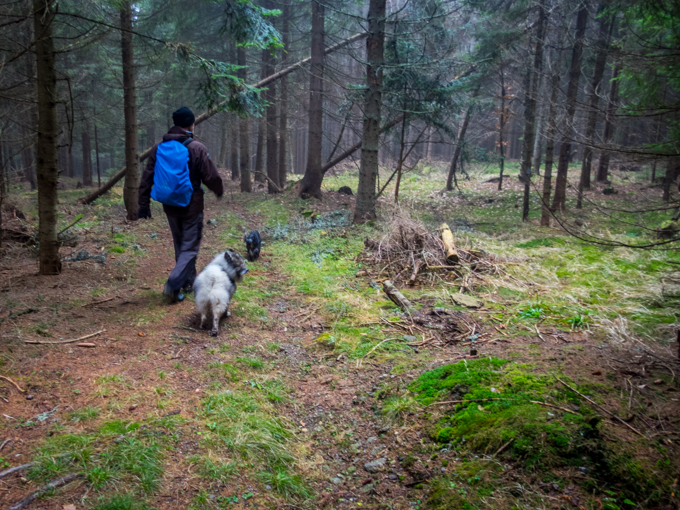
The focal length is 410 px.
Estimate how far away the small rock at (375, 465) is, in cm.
309.8
